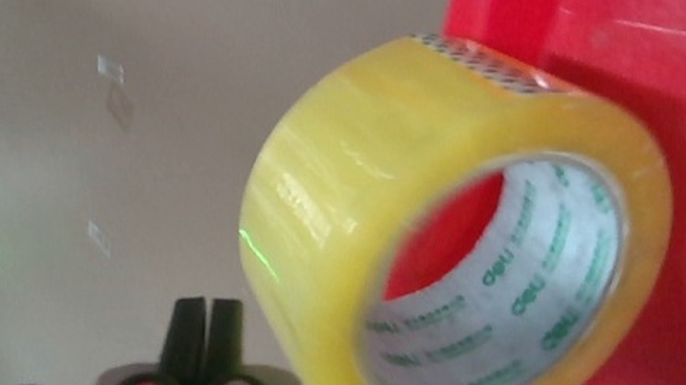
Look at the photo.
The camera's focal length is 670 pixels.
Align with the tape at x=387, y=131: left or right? Right
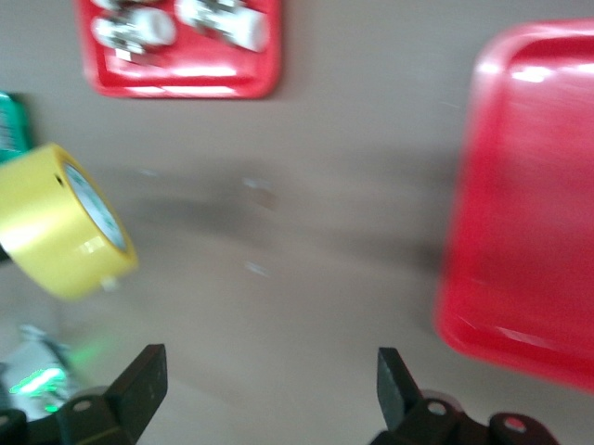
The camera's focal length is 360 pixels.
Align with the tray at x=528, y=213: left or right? Right
